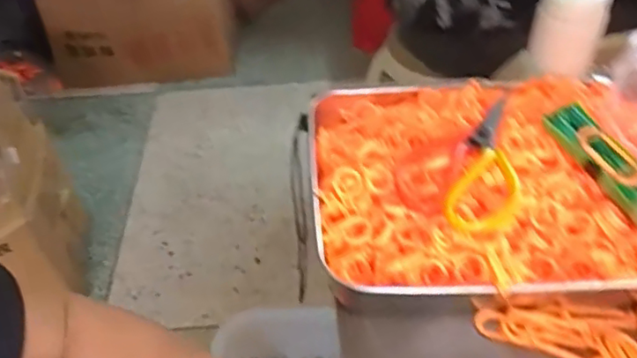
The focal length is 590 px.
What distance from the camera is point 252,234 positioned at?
4.937ft

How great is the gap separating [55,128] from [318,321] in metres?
1.334

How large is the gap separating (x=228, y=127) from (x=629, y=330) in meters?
1.439

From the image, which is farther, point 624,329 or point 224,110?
point 224,110

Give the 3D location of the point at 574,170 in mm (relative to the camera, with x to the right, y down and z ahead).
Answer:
(197, -7, 476)

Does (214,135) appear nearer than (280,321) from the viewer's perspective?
No

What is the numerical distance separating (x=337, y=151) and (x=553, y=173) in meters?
0.174

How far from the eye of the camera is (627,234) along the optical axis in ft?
1.443

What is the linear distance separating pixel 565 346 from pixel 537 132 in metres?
0.164

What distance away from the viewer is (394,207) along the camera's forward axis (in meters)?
0.467

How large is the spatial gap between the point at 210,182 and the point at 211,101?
10.42 inches

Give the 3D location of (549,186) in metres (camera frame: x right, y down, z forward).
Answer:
(0.176, 0.005, 0.472)

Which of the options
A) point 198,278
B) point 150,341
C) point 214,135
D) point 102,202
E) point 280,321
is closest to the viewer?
point 150,341

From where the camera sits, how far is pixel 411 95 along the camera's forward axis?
58.6 centimetres

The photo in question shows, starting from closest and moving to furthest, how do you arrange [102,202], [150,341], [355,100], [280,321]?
1. [150,341]
2. [355,100]
3. [280,321]
4. [102,202]

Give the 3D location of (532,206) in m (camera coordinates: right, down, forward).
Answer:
(0.159, 0.020, 0.460)

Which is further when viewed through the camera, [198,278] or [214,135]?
[214,135]

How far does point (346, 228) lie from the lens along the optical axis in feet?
1.522

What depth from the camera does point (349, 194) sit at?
47.9 cm

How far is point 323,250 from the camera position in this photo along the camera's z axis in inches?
18.11

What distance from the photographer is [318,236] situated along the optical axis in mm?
462

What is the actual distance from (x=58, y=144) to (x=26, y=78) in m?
0.330

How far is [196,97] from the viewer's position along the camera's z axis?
1831 millimetres
